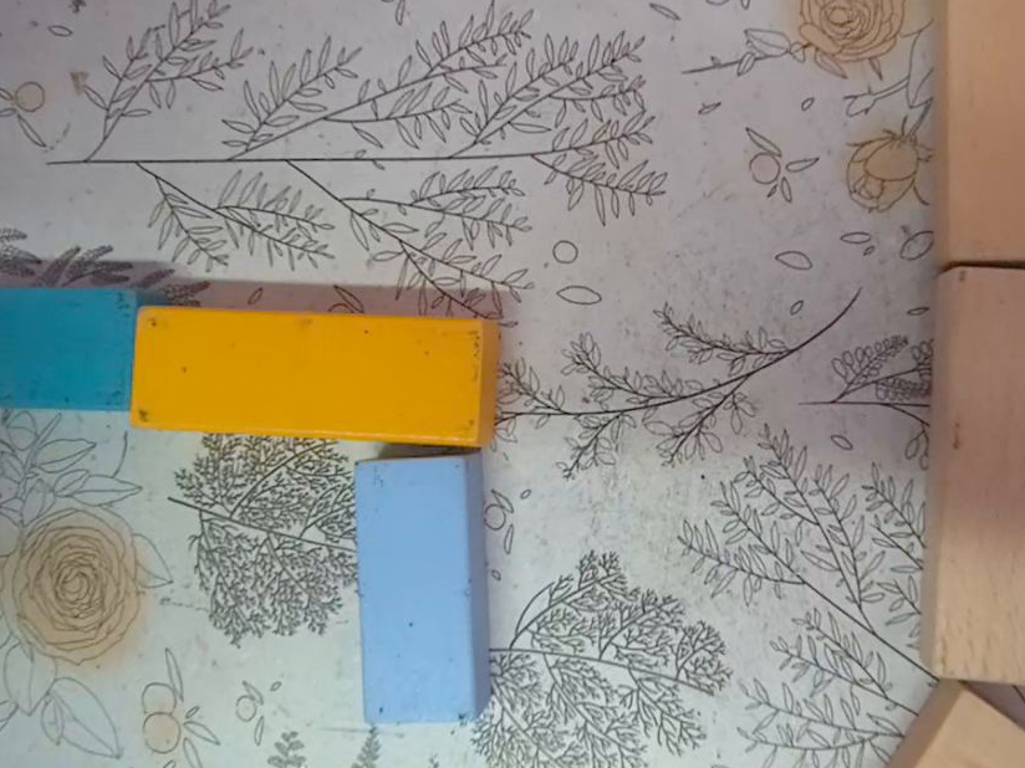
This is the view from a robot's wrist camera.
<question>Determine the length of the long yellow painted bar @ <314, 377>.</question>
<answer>about 9.4 centimetres</answer>
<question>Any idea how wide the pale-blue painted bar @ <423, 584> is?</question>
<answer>about 3.2 centimetres</answer>
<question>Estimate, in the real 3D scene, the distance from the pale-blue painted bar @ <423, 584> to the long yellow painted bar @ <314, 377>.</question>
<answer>about 5.6 centimetres</answer>
